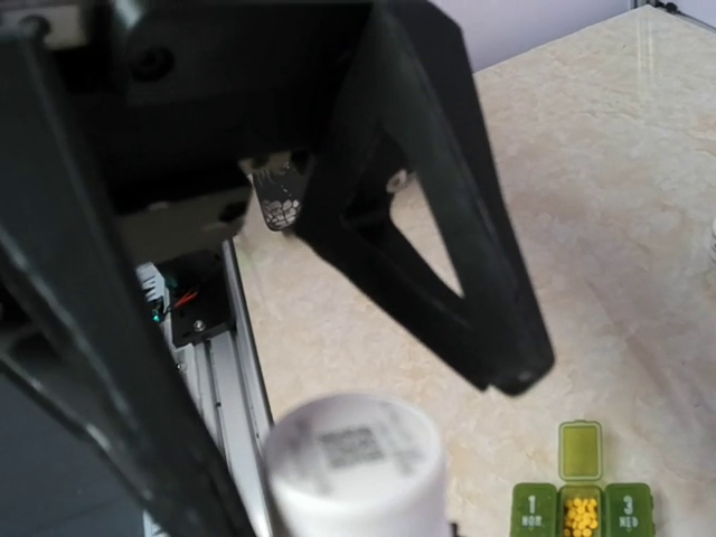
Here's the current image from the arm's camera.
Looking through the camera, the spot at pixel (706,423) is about 13.9 in away.
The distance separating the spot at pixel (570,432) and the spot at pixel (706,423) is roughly 4.0 in.
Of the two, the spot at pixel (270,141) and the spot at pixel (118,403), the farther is the spot at pixel (270,141).
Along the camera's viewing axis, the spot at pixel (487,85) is 29.4 in out.
